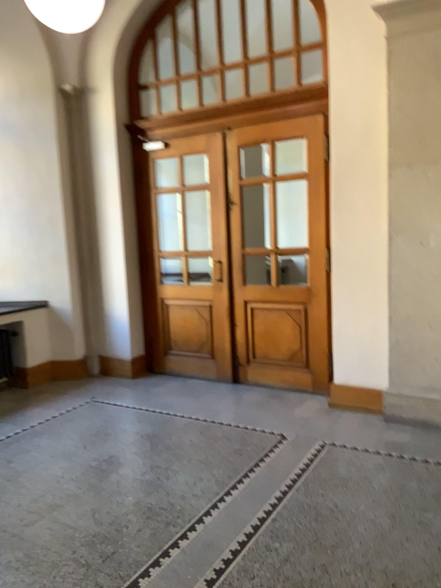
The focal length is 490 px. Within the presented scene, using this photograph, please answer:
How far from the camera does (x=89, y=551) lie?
99.3 inches

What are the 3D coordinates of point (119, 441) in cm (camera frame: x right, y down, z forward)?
(-78, 119, 381)

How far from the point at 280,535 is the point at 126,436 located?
1.69 meters

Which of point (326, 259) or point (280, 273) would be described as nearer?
point (326, 259)

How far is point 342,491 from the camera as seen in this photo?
2941mm

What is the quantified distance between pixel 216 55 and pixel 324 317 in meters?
2.83

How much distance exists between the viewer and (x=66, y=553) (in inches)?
99.1

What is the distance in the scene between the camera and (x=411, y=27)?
3.64 m

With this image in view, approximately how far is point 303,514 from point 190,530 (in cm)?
63

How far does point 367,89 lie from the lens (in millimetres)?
3959

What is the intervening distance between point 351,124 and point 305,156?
0.56 metres

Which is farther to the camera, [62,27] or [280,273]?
[280,273]

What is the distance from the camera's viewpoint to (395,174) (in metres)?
3.85

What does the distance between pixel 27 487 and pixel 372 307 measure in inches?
116

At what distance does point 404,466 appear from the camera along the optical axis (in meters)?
3.22

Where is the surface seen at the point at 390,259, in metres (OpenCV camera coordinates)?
(1.38, -0.23, 3.96)

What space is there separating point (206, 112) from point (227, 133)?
0.32 metres

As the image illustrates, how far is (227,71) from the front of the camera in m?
4.90

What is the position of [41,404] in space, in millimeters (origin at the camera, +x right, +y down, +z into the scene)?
(-1699, 1113, 4691)

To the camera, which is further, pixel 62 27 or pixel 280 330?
pixel 280 330

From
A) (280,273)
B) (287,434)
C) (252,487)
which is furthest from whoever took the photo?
(280,273)

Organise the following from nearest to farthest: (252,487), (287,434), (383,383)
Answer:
1. (252,487)
2. (287,434)
3. (383,383)

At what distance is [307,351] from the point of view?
484cm
